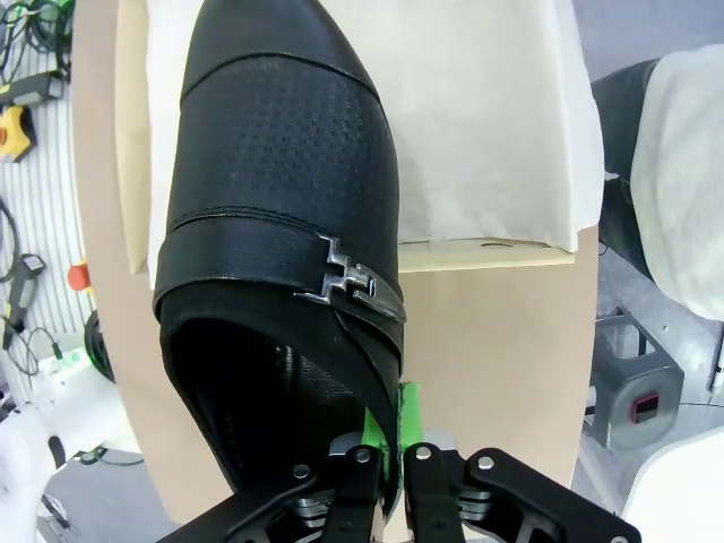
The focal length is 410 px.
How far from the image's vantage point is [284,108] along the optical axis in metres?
0.128

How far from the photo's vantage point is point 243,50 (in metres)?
0.130

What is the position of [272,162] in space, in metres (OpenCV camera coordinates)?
(-0.024, -0.038, 0.123)

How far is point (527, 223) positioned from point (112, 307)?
0.481 m

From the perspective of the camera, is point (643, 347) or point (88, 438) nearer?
point (88, 438)

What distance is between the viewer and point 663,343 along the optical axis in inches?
46.75

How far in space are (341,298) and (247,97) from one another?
7.4 cm

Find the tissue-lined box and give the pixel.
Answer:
(497, 257)

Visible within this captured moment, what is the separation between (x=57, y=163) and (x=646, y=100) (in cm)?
85.9

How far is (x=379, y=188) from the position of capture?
0.470 ft

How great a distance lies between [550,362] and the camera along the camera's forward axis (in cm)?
37.9

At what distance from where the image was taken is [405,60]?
0.338 m

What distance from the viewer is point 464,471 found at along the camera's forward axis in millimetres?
98

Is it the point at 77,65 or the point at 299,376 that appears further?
the point at 77,65

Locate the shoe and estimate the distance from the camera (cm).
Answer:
(283, 192), 12.1 cm

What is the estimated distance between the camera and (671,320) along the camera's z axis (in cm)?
116.3

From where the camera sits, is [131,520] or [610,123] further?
[131,520]

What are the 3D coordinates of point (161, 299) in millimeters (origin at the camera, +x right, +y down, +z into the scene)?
(-56, 4, 113)

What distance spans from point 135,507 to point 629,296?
240.3 cm
